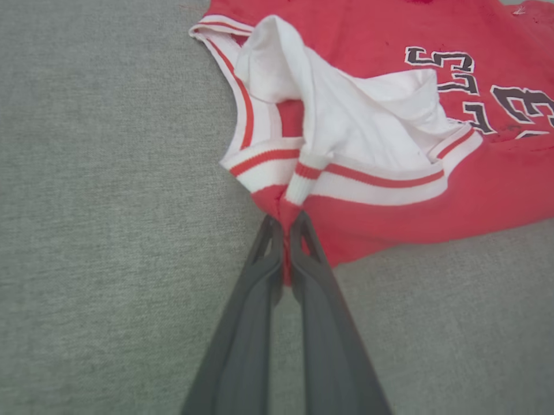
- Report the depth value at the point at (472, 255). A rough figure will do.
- Approximately 160mm
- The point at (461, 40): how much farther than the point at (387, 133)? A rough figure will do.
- Approximately 108mm
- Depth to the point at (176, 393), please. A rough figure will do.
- Approximately 122mm
